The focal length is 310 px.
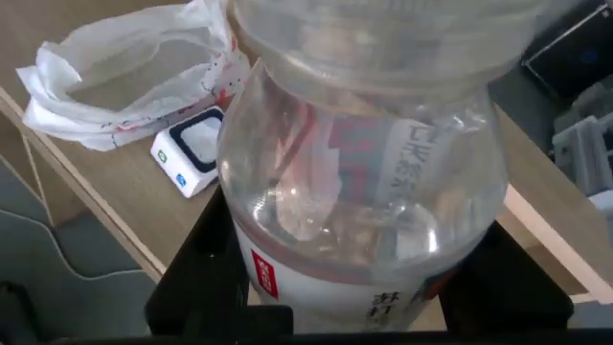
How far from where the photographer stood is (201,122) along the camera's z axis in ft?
1.549

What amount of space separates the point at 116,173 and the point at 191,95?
157 millimetres

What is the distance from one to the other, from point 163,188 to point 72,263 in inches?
26.81

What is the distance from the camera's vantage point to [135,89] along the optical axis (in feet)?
1.606

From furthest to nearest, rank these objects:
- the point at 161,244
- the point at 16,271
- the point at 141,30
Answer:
the point at 16,271
the point at 141,30
the point at 161,244

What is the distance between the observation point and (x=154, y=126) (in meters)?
0.469

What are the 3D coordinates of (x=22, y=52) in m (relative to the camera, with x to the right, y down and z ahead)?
(-0.411, -0.172, 0.454)

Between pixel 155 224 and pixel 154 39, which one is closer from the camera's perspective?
pixel 155 224

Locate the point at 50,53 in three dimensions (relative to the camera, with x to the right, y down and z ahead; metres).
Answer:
(-0.304, -0.140, 0.371)

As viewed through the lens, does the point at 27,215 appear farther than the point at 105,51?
Yes

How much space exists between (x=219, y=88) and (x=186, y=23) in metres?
0.155

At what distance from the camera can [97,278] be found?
0.908m

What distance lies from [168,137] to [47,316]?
2.486ft

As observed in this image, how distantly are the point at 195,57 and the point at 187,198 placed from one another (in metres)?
0.259

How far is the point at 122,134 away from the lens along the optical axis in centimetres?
43.8

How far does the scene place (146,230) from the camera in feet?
1.384

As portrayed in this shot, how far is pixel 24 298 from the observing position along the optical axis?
0.810m

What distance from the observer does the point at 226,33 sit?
1.726ft

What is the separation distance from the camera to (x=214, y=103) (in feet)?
1.750

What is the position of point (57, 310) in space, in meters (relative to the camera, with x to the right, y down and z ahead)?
(-0.666, 0.378, 0.838)

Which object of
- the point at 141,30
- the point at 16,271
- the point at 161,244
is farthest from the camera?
the point at 16,271

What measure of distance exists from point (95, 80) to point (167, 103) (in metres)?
0.111
